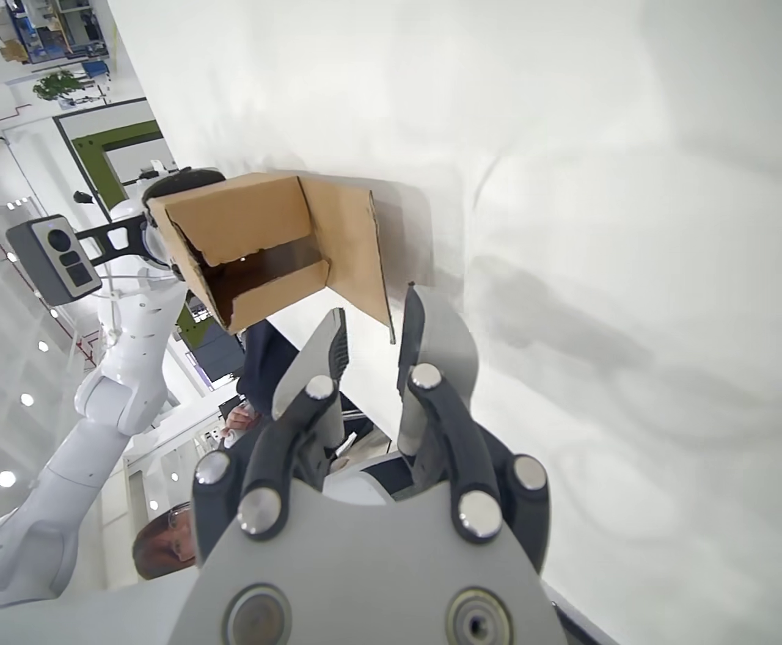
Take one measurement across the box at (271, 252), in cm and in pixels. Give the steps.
True span ≈ 8.1 cm
Endpoints: (268, 315), (276, 174)
Span in pixels = √((276 − 268)² + (315 − 174)²) = 141 px
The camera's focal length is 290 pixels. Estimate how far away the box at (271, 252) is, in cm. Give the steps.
Distance from the camera = focal length × true span / span in pixels = 290 × 8.1 / 141 = 16.7 cm
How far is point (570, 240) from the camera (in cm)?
8.1
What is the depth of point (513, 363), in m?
0.12
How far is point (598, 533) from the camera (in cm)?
13.3
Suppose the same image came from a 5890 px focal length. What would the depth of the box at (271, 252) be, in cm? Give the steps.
Distance from the camera = focal length × true span / span in pixels = 5890 × 8.1 / 141 = 338.4 cm
